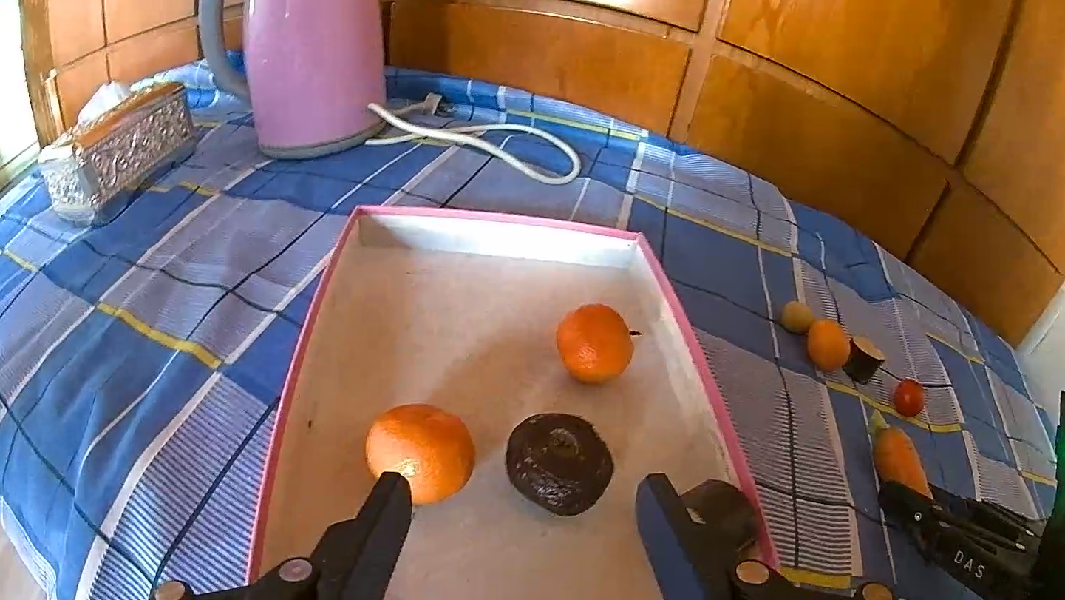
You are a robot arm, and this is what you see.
### Which side should I shove the pink kettle from, right or left, so it slides out of the frame across the closer side edge?
right

### Would a person facing the camera see the pink kettle to the left of the dark round fruit near x=559, y=464?
no

